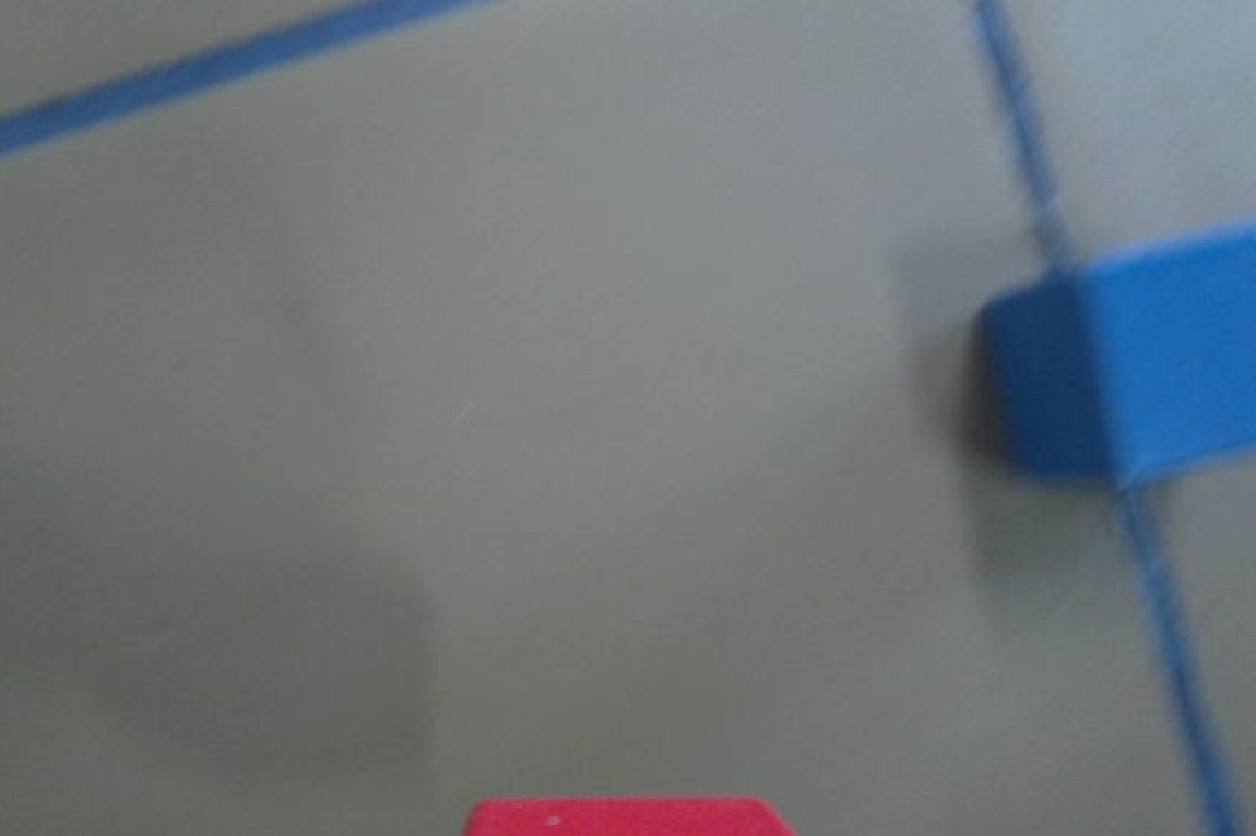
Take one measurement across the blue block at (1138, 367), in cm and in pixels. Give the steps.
Actual size ≈ 5.2 cm
Edge pixels: (1113, 257), (1164, 476)
Apparent size = √((1164 - 1113)² + (476 - 257)²) = 225 px
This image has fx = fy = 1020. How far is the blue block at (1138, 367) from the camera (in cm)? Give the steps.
Distance = focal length × actual size / apparent size = 1020 × 5.2 / 225 = 23.6 cm
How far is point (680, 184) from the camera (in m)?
0.27
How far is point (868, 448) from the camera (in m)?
0.28
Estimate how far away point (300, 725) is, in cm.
26.8
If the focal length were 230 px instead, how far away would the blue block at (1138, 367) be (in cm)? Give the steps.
Distance = focal length × actual size / apparent size = 230 × 5.2 / 225 = 5.3 cm
